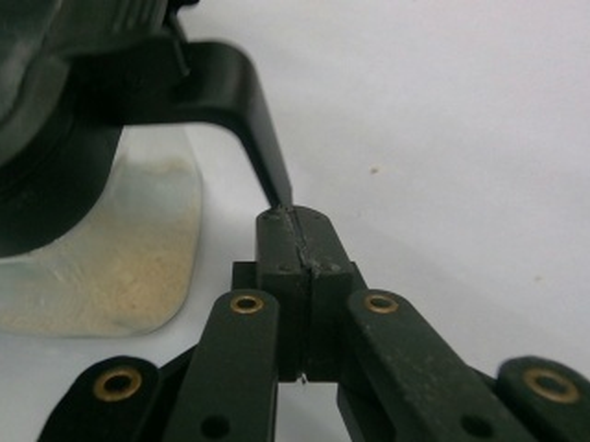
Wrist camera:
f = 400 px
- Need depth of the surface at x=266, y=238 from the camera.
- 0.087 m
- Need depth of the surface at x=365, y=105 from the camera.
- 0.165 m
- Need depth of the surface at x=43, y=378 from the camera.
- 0.119 m
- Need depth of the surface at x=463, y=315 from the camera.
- 0.123 m
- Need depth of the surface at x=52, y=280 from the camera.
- 0.133 m
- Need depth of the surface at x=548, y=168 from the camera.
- 0.147 m
